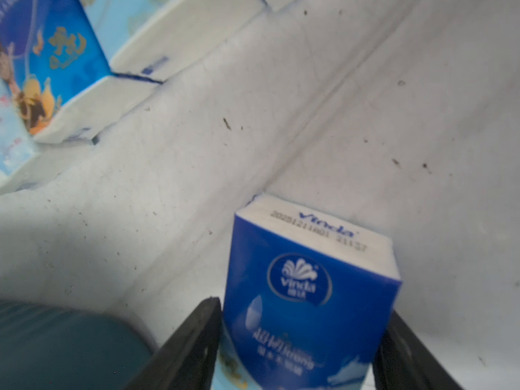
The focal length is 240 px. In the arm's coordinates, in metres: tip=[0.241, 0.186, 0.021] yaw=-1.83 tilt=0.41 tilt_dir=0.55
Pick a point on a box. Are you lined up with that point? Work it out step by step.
Box: pixel (31, 342)
Spot straight below the gripper: (296, 312)
Offset right in the picture ≈ -0.128 m
Offset up in the picture ≈ -0.031 m
Picture right, in the arm's axes = (cos(yaw), sin(yaw)) = (cos(-1.83), sin(-1.83)) = (-0.256, -0.967)
Picture up, in the arm's axes = (-sin(yaw), cos(yaw)) = (0.967, -0.256)
Move = offset right * picture right + offset up * picture up = -0.128 * (-0.256, -0.967) + (-0.031) * (0.967, -0.256) = (0.003, 0.132) m
New position = tip + move = (0.241, 0.186) + (0.003, 0.132) = (0.244, 0.318) m
Length of the move = sqrt(0.003^2 + 0.132^2) = 0.132 m
Lined up (within 0.02 m)? 0.132 >= 0.02, so no
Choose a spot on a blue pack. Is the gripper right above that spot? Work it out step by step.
Blue pack: pixel (309, 287)
Spot straight below the gripper: (296, 312)
Offset right in the picture ≈ 0.009 m
Offset up in the picture ≈ 0.023 m
Picture right, in the arm's axes = (cos(yaw), sin(yaw)) = (cos(-1.83), sin(-1.83)) = (-0.256, -0.967)
Picture up, in the arm's axes = (-sin(yaw), cos(yaw)) = (0.967, -0.256)
Move = offset right * picture right + offset up * picture up = 0.009 * (-0.256, -0.967) + 0.023 * (0.967, -0.256) = (0.020, -0.015) m
New position = tip + move = (0.241, 0.186) + (0.020, -0.015) = (0.261, 0.171) m
Length of the move = sqrt(0.020^2 + (-0.015)^2) = 0.025 m
Lined up (within 0.02 m)? 0.025 >= 0.02, so no
